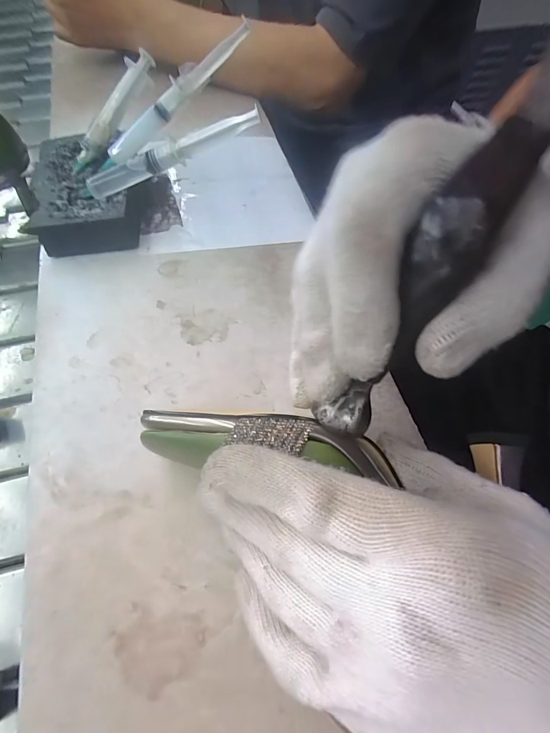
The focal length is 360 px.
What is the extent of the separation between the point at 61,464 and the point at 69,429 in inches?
0.91

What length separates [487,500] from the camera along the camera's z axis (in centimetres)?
14.6

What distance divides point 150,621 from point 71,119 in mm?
556

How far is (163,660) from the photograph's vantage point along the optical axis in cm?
18.0

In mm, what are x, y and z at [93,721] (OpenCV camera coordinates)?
(-86, 167, 167)

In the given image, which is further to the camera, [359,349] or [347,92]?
[347,92]

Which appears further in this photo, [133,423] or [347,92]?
[347,92]

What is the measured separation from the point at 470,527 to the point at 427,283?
0.260 feet

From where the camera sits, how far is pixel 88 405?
0.797ft

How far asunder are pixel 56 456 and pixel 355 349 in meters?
0.203

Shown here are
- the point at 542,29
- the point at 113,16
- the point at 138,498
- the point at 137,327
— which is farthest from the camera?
the point at 542,29

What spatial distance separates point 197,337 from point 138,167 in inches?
5.77

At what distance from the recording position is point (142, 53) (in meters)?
0.303

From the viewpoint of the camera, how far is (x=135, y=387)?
0.251 meters

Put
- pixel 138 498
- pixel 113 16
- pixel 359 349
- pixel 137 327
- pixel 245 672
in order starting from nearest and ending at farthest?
pixel 359 349 < pixel 245 672 < pixel 138 498 < pixel 137 327 < pixel 113 16

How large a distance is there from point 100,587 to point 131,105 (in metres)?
0.370

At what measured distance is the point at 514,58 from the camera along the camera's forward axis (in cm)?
113.1

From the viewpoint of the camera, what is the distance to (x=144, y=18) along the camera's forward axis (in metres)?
0.428

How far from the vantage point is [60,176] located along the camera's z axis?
0.309 meters

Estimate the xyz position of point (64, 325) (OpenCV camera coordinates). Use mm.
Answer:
(-164, -32, 275)

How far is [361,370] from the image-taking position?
0.133 metres

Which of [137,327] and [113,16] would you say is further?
[113,16]

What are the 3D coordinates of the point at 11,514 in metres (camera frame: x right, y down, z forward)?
(-0.190, 0.107, 0.254)
